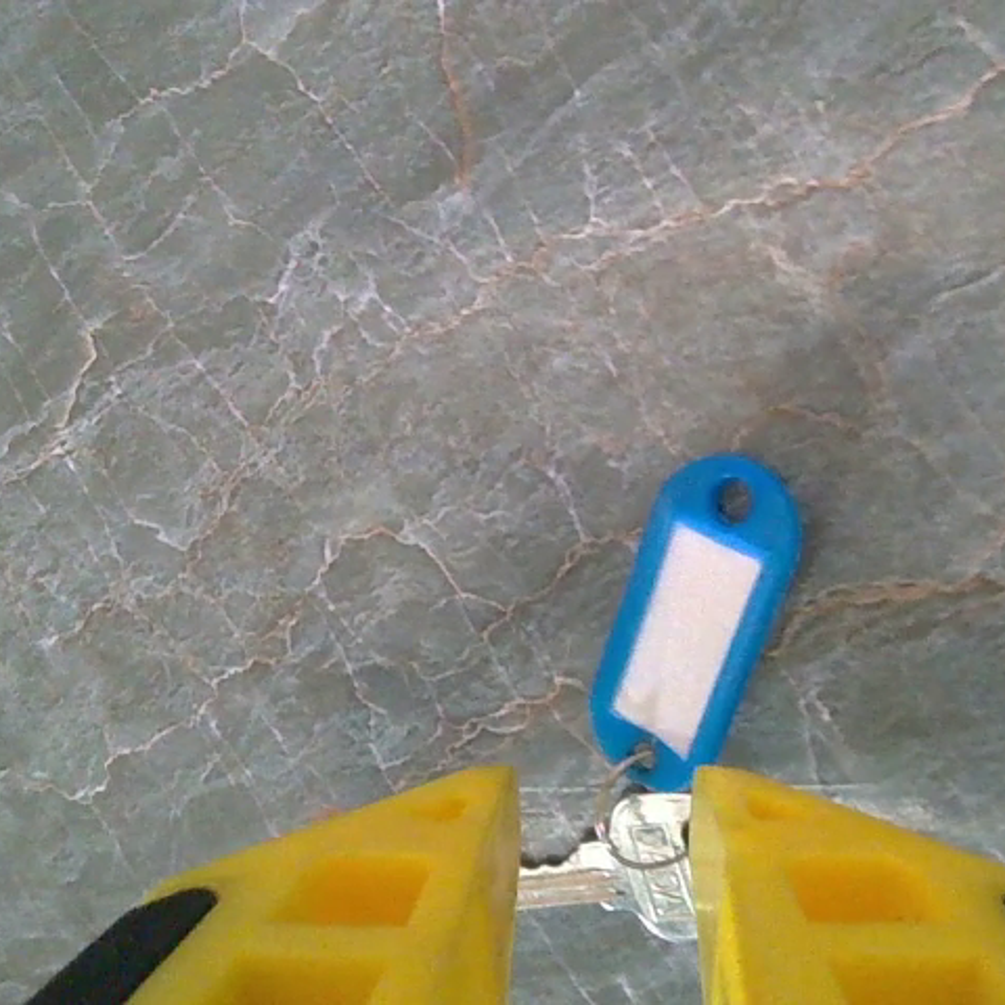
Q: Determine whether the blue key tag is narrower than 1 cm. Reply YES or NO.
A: NO
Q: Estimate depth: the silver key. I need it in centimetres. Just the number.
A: 12.3
